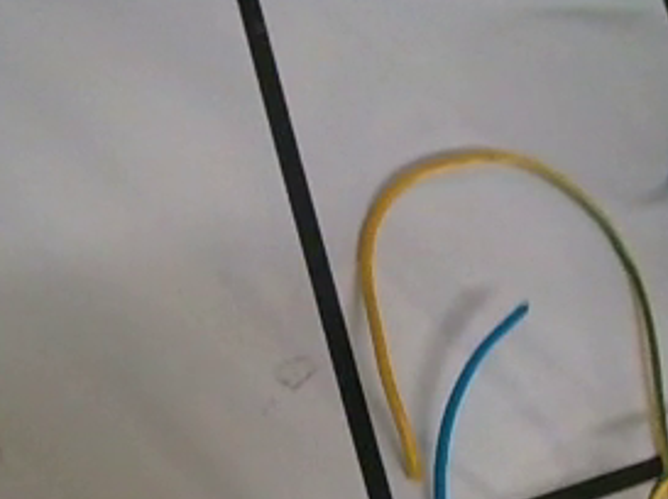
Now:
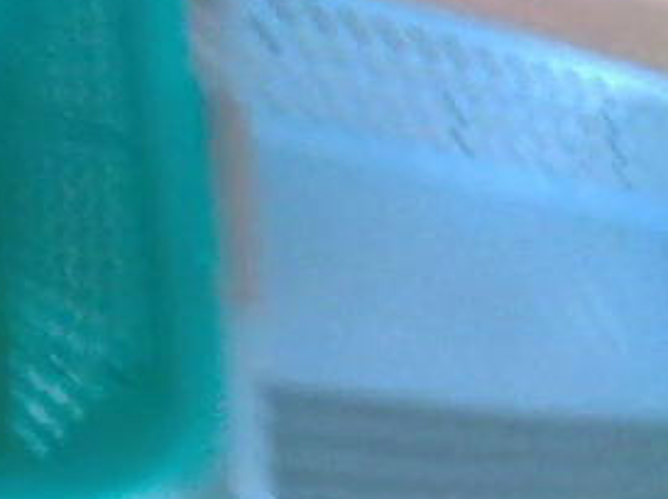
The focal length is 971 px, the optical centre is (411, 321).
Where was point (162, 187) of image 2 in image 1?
out of view
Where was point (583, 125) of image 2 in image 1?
out of view
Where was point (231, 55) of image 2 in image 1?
out of view
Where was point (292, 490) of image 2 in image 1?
out of view
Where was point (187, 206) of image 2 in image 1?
out of view
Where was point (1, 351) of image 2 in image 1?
out of view
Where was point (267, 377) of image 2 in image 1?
out of view
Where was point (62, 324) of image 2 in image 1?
out of view
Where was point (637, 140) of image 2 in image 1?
out of view
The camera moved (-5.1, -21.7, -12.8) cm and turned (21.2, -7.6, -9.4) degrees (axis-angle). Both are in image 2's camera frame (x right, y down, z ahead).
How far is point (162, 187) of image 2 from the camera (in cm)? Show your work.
Same point in image 1: out of view, so can't triangulate
Depth ~ 25.4 cm
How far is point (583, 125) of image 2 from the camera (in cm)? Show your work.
Same point in image 1: out of view, so can't triangulate
Depth ~ 43.6 cm
